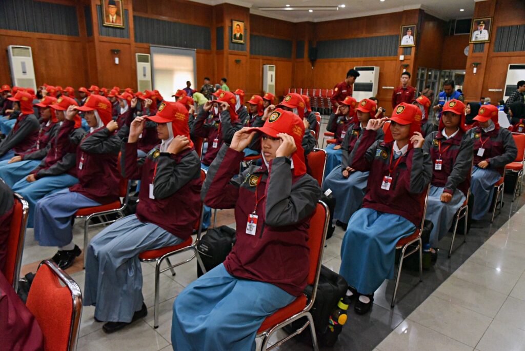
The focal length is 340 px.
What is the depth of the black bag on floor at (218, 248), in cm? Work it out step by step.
Opposite edges: (233, 228), (205, 271)
Actual size ~ 36.9 cm
Size in the image = sqrt((233 - 205)**2 + (271 - 228)**2) = 51 px
Depth = focal length * actual size / size in the image = 340 * 36.9 / 51 = 246.0 cm
